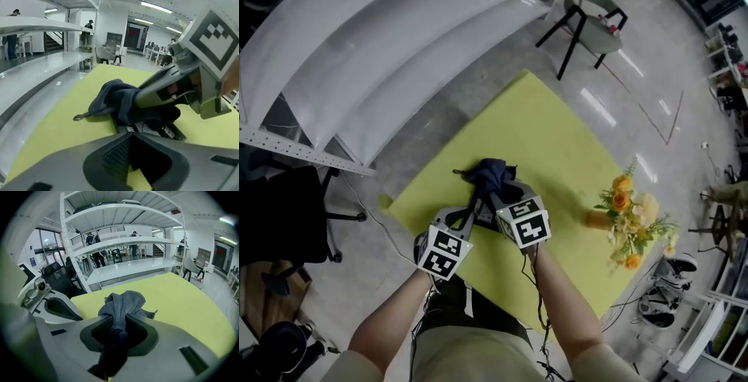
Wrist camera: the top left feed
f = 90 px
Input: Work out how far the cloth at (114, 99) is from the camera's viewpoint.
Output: 17.3 centimeters, roughly.
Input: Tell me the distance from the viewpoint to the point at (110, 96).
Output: About 17.7 centimeters.
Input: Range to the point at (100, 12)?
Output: Its depth is about 355.2 centimeters.
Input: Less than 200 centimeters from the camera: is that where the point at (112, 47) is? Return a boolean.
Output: false
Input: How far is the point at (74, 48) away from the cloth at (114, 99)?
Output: My estimate is 191.9 centimeters.
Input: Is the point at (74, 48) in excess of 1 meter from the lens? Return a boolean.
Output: true
